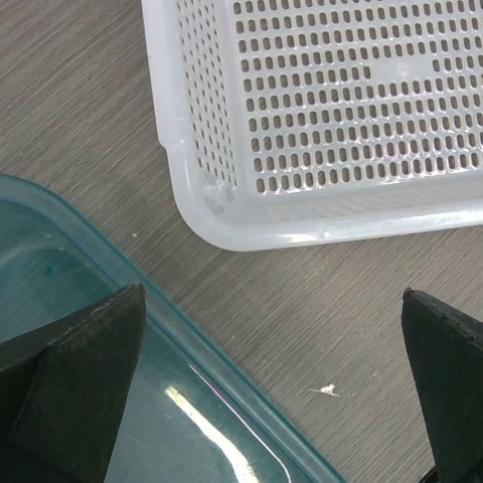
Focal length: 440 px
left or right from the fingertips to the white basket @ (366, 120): right
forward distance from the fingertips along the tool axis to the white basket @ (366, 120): 21.4 cm
